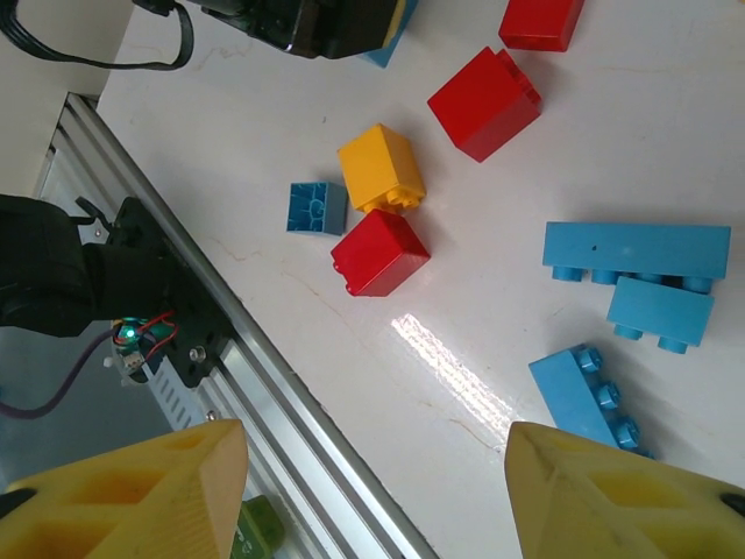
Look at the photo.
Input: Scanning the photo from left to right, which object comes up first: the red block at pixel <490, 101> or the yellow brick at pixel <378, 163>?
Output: The yellow brick.
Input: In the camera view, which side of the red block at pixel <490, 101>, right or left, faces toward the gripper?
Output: Left.
